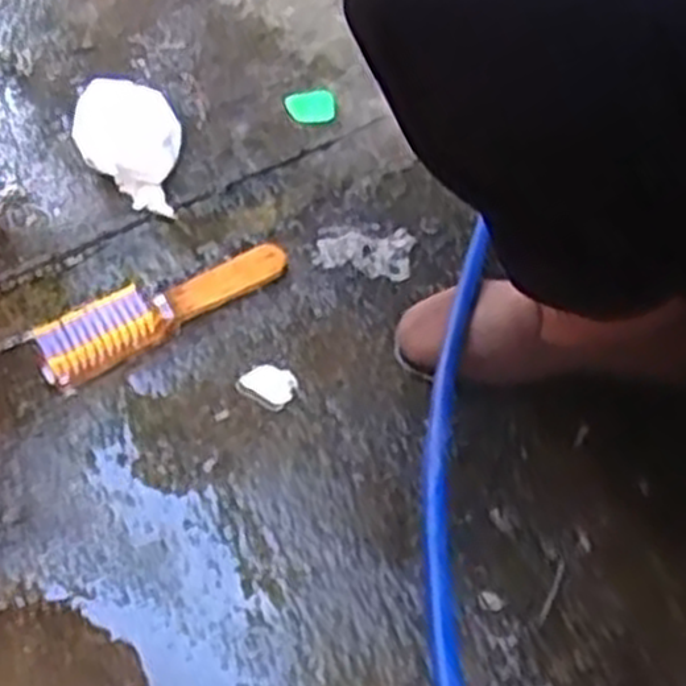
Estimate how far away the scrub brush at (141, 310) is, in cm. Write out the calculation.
Edge pixels: (40, 366), (284, 250)
Real size across the view ≈ 23.5 cm
Apparent size = √((284 - 40)² + (366 - 250)²) = 270 px
Focal length ≈ 1020 px
Depth = focal length · real size / apparent size = 1020 · 23.5 / 270 = 88.8 cm
